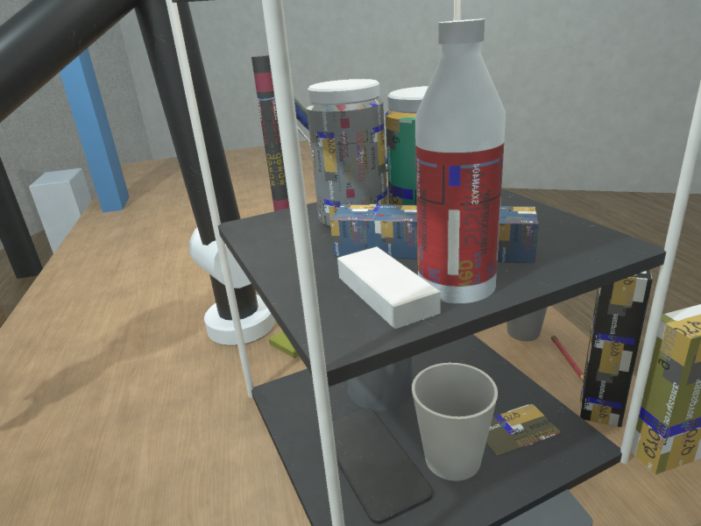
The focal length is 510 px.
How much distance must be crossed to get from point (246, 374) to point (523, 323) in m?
0.407

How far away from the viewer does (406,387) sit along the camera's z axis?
2.114ft

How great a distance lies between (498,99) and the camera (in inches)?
13.63

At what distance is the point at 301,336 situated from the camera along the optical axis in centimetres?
37.1

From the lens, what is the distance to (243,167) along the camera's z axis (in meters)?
1.818

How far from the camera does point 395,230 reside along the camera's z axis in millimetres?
463

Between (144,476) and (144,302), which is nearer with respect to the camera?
(144,476)

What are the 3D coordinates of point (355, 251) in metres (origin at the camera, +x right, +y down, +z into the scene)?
(0.005, -0.011, 0.482)

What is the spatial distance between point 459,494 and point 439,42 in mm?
430

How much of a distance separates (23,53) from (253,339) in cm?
48.4

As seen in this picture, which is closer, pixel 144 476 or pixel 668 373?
pixel 668 373

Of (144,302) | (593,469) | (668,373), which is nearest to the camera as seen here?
(668,373)

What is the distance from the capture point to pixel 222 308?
81.6cm

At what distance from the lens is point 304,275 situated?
293 millimetres

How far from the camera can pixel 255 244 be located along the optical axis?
532 millimetres

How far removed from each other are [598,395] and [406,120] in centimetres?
39.3

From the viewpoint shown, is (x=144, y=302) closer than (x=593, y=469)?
No

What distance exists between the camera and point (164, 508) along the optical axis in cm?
54.9

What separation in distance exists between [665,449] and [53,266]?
47.25 inches

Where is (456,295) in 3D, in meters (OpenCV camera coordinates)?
(0.082, 0.025, 0.393)

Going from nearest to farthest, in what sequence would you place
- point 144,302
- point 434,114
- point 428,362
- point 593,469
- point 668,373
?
point 434,114
point 668,373
point 593,469
point 428,362
point 144,302

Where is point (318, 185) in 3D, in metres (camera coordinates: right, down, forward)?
(-0.034, -0.082, 0.537)

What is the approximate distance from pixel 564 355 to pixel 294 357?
0.393 metres
